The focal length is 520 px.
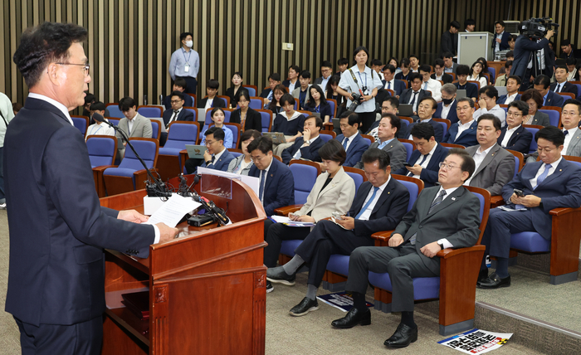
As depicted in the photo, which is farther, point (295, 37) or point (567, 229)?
point (295, 37)

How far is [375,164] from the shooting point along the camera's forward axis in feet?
10.8

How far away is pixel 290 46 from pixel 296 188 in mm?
6921

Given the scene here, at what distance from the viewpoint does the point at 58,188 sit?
1.37 meters

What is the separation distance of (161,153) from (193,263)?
4.59 m

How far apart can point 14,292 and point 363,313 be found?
2031 mm

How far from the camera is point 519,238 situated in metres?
3.37

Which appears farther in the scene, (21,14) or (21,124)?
(21,14)

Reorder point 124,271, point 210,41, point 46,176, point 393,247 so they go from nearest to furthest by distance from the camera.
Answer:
point 46,176 → point 124,271 → point 393,247 → point 210,41

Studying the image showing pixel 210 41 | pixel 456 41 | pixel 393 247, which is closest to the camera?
pixel 393 247

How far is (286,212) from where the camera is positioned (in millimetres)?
3760

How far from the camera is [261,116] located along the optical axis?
23.3 ft

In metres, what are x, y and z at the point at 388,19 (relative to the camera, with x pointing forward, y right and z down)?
(11.75, 2.21, -3.56)

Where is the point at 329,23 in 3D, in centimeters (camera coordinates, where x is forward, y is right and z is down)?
(1101, 81, -325)

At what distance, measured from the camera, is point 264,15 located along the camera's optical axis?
1006 cm

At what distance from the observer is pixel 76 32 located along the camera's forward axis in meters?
1.47

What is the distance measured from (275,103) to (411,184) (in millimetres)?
4666

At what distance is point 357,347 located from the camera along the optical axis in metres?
2.75

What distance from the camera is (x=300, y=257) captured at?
3.52 metres

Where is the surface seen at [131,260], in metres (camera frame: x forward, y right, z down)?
(1.72, -0.52, 0.27)

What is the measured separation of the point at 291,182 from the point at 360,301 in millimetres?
1201

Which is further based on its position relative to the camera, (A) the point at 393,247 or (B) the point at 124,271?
(A) the point at 393,247

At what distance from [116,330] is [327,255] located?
58.4 inches
